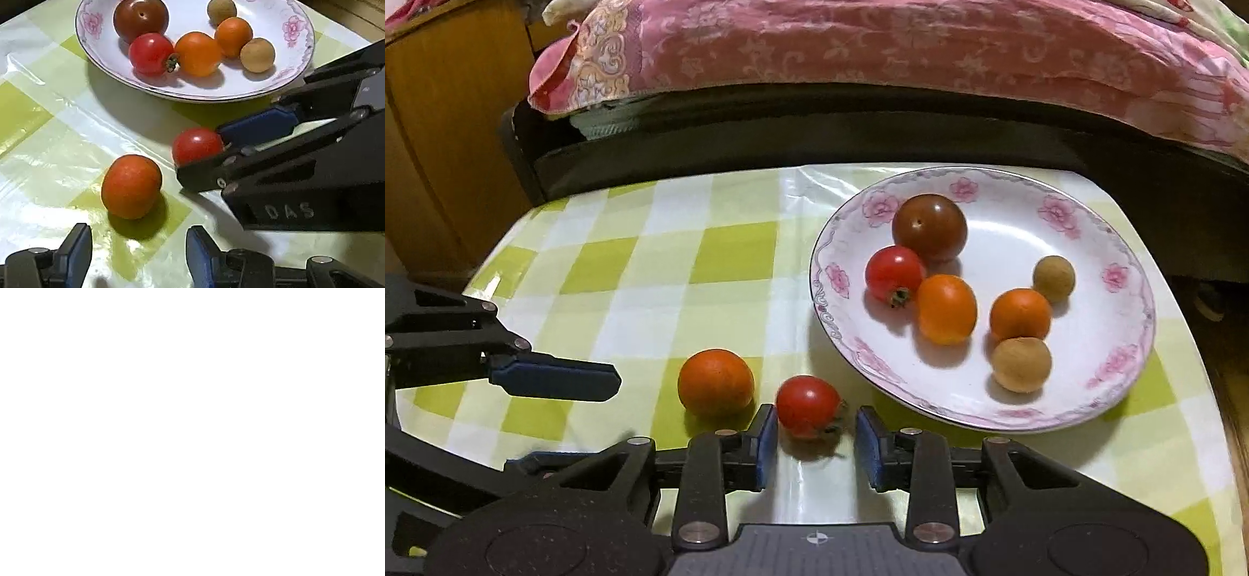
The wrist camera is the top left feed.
How far is the orange-red tomato at [132, 186] from me, looking through this camera?
~0.185 m
depth of the red cherry tomato at [196, 145]
~0.206 m
gripper aperture needed for the orange-red tomato at [132, 186]?
~0.029 m
